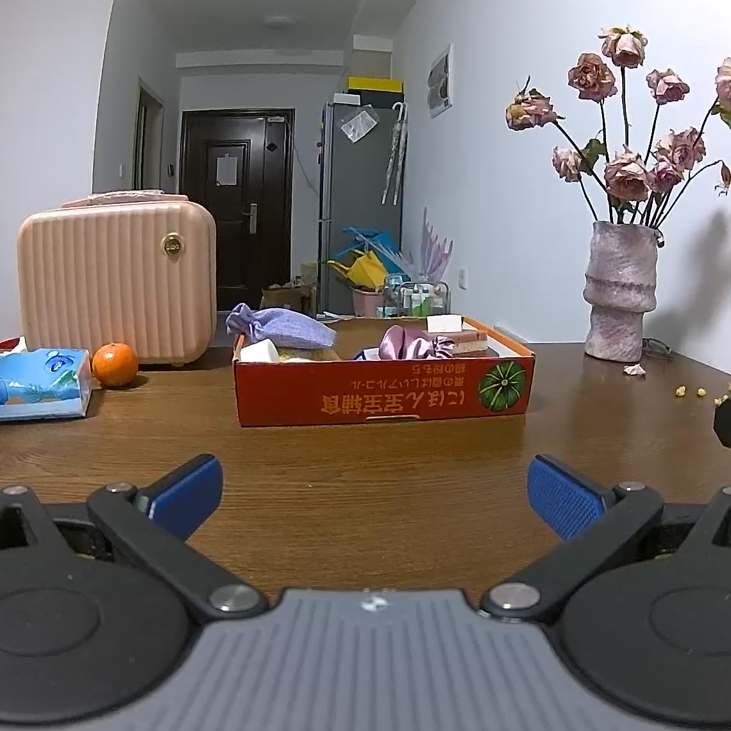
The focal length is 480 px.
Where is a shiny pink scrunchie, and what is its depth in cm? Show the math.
Location: (402, 344)
Edges: (380, 342), (452, 342)
Span in pixels = 452 - 380 = 72 px
Actual span: about 7.8 cm
Depth = focal length * actual span / span in pixels = 480 * 7.8 / 72 = 52.0 cm
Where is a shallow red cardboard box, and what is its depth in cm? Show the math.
Location: (345, 390)
Edges: (234, 376), (535, 362)
Span in pixels = sqrt((535 - 234)^2 + (376 - 362)^2) = 301 px
Actual span: about 32.7 cm
Depth = focal length * actual span / span in pixels = 480 * 32.7 / 301 = 52.1 cm
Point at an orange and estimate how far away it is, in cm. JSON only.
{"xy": [113, 364], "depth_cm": 55.1}
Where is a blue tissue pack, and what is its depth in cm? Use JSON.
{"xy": [42, 381], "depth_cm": 43.5}
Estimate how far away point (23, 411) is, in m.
0.425
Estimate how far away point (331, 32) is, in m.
3.656
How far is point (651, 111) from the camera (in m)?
0.873
